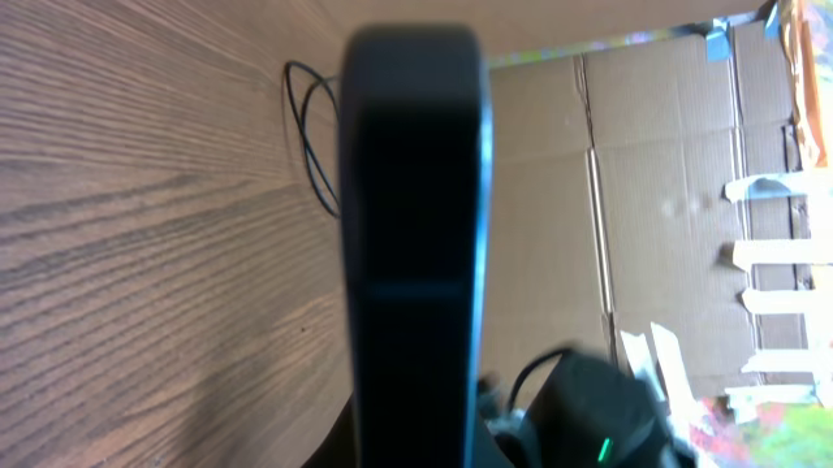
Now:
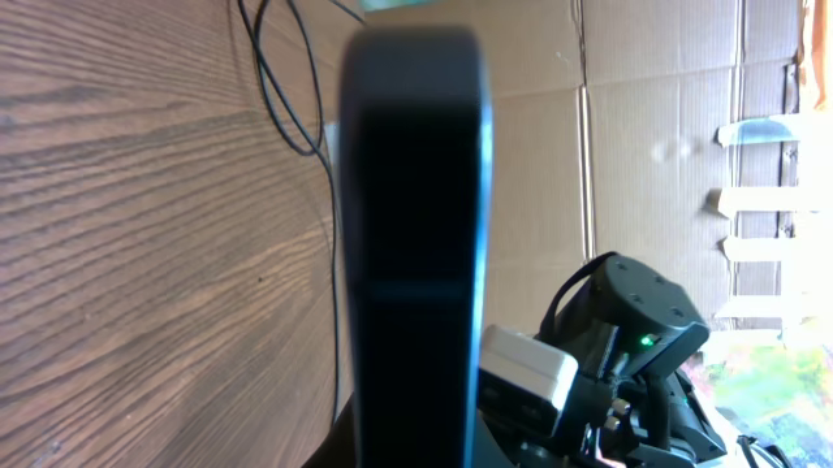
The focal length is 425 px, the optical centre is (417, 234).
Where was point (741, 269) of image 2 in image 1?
[763, 322]
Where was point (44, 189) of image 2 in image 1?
[159, 253]
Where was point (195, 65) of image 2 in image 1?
[259, 150]
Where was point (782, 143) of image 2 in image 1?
[790, 198]
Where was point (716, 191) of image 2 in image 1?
[729, 245]
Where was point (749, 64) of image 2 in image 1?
[747, 126]
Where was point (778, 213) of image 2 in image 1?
[795, 266]
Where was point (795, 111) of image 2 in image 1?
[798, 168]
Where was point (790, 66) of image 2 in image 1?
[788, 127]
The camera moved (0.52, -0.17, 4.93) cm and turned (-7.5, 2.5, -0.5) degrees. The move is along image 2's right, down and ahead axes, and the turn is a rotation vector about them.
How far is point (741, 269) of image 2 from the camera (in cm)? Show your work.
In image 1: (763, 322)
Lens distortion: small
With the camera's turn undone = (763, 322) rotated by (7.5, -2.5, 0.5) degrees = (727, 266)
Disparity in x = 727 - 741 = -14 px
Pixels from centre = 727 - 417 = 310 px
Depth = (focal length * move right - pixels from centre * move ahead) / disparity = (425 * 0.52 - 310 * 4.93) / (-14) = (221 - 1528.3) / (-14) = -1307.3 / (-14) = 93.4 cm
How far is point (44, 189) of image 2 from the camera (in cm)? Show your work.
In image 1: (159, 253)
Lens distortion: small
With the camera's turn undone = (159, 253) rotated by (7.5, -2.5, 0.5) degrees = (132, 195)
Disparity in x = 132 - 44 = 88 px
Pixels from centre = 132 - 417 = -285 px
Depth = (focal length * move right - pixels from centre * move ahead) / disparity = (425 * 0.52 - (-285) * 4.93) / 88 = (221 - (-1405.05)) / 88 = 1626.05 / 88 = 18.5 cm
